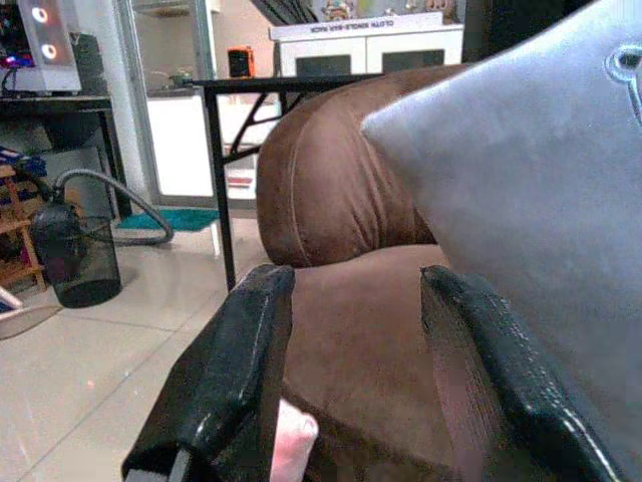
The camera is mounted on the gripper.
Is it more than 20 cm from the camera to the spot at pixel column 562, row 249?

Yes

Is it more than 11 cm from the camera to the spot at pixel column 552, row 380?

No

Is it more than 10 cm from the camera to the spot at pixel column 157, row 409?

No

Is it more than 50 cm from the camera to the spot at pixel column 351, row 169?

Yes

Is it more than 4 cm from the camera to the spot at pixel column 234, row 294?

Yes

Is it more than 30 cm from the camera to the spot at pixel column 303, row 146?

Yes

